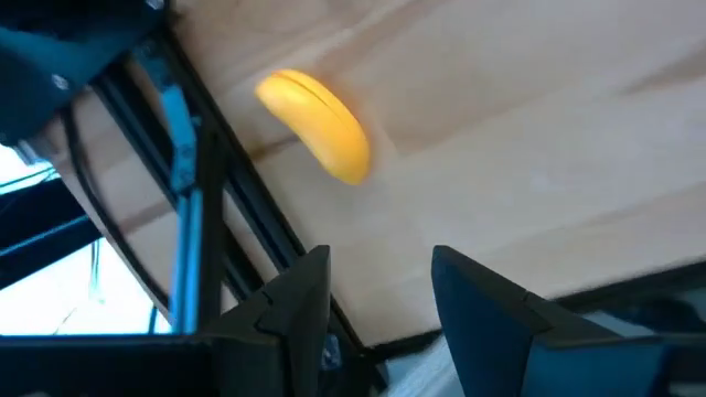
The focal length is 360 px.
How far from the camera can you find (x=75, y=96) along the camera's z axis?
0.29m

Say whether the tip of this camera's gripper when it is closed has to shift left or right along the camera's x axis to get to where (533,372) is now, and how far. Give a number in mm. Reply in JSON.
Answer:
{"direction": "right", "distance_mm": 20}

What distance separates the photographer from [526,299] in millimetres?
72

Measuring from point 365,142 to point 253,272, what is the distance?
0.16m

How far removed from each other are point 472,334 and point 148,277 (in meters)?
0.36

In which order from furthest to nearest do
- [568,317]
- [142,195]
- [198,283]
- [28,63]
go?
[142,195] > [28,63] > [198,283] > [568,317]

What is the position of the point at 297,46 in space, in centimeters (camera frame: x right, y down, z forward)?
(-3.9, -10.4, 23.8)

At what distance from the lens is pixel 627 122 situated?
211mm

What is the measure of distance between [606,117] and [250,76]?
232 millimetres

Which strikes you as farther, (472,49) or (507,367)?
(472,49)

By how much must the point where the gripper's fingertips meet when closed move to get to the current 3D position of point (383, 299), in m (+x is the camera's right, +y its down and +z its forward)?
(0.013, 0.063, 0.190)

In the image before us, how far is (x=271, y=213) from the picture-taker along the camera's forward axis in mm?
282

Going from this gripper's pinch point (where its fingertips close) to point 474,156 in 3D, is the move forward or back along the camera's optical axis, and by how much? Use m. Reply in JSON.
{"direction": "forward", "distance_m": 0.129}

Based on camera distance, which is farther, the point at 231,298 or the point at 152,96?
the point at 231,298

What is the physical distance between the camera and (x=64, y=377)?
3.6cm

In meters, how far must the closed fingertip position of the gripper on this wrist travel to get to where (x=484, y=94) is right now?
0.16

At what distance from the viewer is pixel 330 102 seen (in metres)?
0.23

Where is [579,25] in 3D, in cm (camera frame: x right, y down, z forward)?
(12.6, -9.9, 19.9)

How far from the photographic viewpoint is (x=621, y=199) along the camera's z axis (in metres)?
0.23

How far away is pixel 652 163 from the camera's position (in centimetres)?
21.7

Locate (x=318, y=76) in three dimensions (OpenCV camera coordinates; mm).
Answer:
(-25, -85, 242)

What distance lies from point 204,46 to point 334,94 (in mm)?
101

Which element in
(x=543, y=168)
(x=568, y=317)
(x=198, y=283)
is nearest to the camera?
(x=568, y=317)

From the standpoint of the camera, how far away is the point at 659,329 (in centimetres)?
24.7

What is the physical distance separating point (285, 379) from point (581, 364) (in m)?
0.04

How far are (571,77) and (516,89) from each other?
0.100ft
